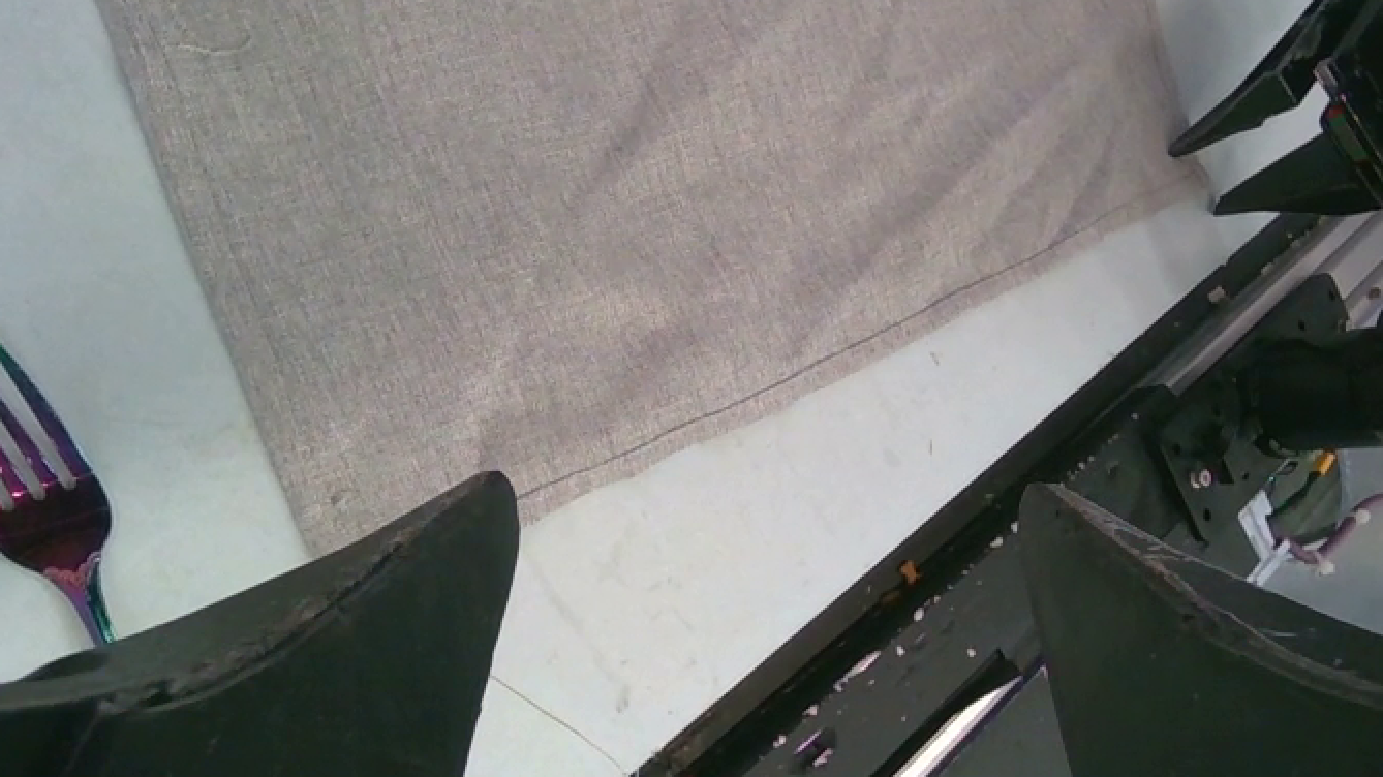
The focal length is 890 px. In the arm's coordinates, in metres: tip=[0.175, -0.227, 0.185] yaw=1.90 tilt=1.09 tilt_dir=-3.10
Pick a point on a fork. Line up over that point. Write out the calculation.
Fork: at (46, 519)
Spot straight below the gripper: (516, 514)
Gap right in the picture ~ -0.128 m
Gap up in the picture ~ -0.002 m
Picture right, in the arm's axes = (cos(yaw), sin(yaw)) = (cos(1.90), sin(1.90)) = (-0.323, 0.946)
Picture up, in the arm's axes = (-sin(yaw), cos(yaw)) = (-0.946, -0.323)
Move = gap right * picture right + gap up * picture up = -0.128 * (-0.323, 0.946) + (-0.002) * (-0.946, -0.323) = (0.043, -0.120) m
Goal = tip + move = (0.175, -0.227) + (0.043, -0.120) = (0.218, -0.347) m
Distance to move = sqrt(0.043**2 + (-0.120)**2) = 0.127 m
Lined up before the move (within 0.02 m)? 0.127 >= 0.02, so no
